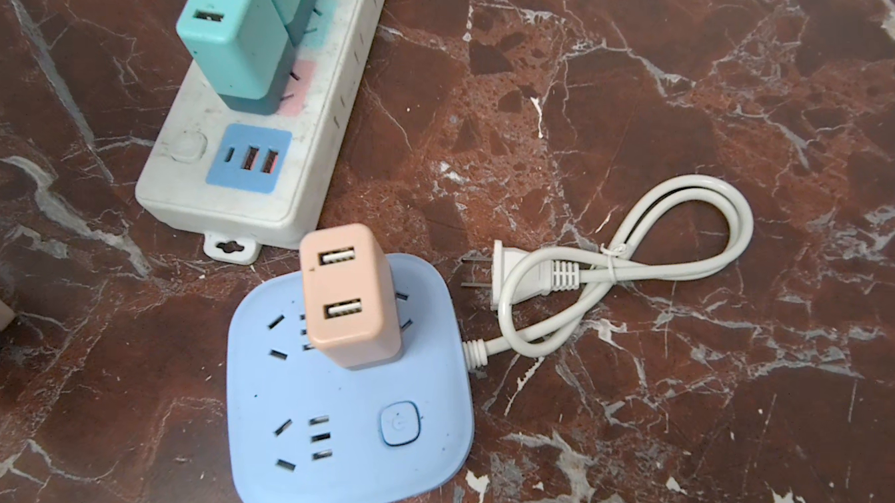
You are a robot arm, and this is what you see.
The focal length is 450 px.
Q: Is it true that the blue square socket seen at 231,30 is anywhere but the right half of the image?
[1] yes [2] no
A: 1
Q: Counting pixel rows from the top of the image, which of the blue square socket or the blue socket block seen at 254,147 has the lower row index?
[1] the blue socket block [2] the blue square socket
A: 2
